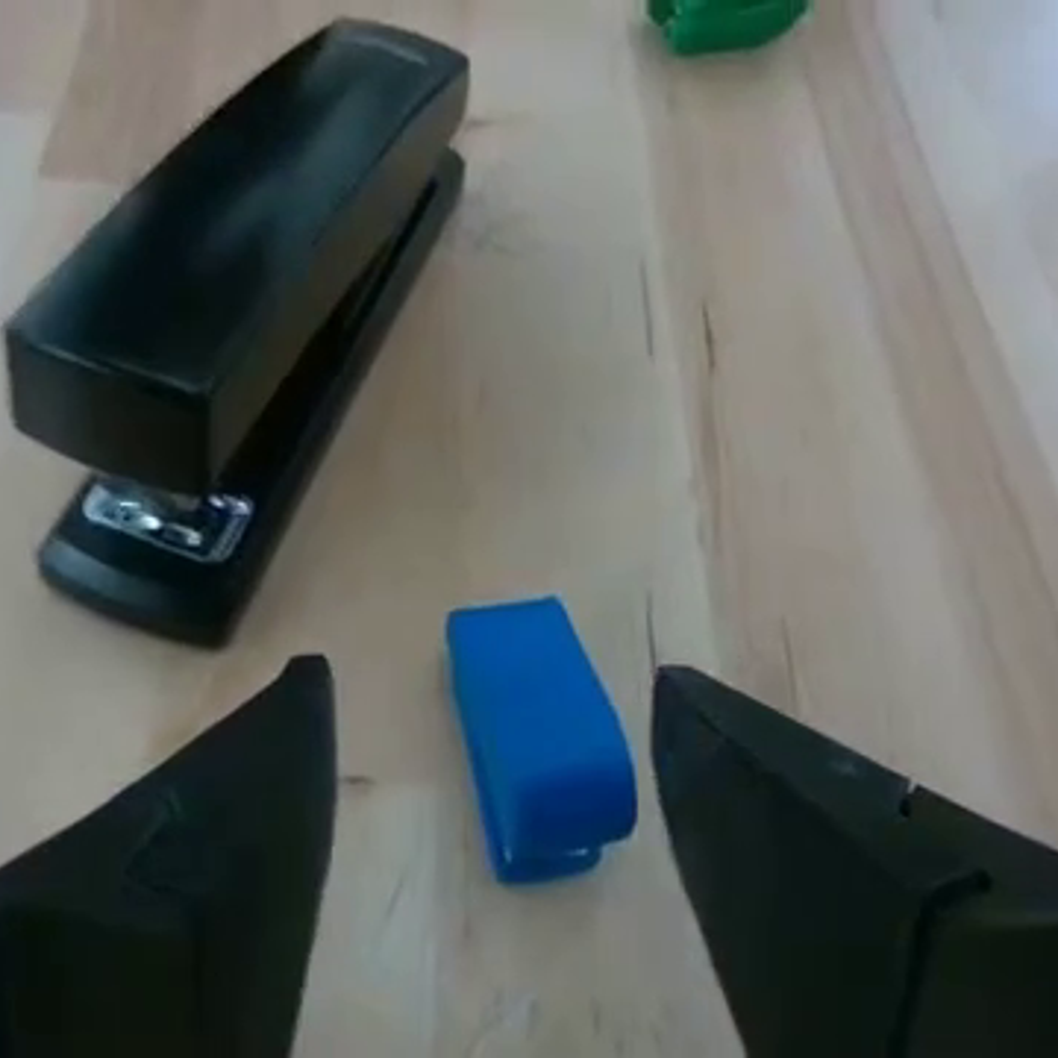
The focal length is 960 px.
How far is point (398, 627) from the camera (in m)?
0.154
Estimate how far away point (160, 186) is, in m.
0.132
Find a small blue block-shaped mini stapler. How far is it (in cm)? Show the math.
Position in the image: (536, 733)
Edges: (511, 602), (575, 874)
Apparent size = √((575 - 511)² + (874 - 602)²) = 279 px
True size ≈ 4.0 cm
Distance = focal length · true size / apparent size = 960 · 4.0 / 279 = 13.8 cm
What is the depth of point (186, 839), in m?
0.066
